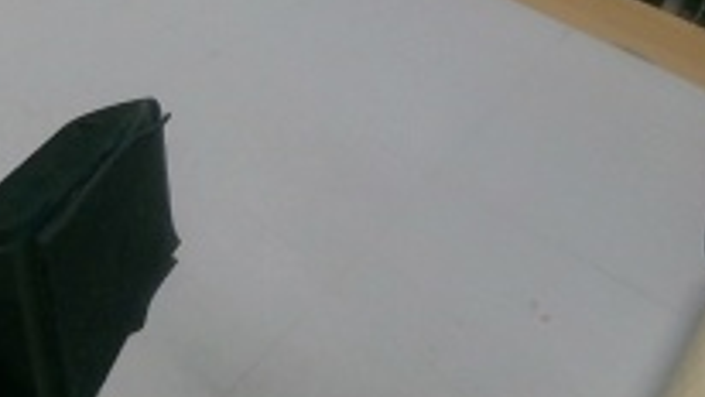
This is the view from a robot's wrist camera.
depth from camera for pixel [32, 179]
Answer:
0.077 m
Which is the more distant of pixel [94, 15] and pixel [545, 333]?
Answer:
pixel [94, 15]
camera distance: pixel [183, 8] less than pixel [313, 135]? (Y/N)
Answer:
N
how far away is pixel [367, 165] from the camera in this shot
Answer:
0.305 m
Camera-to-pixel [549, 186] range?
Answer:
0.309 m
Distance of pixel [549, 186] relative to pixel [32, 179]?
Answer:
0.259 m
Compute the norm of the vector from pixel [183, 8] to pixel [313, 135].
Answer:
0.109 m
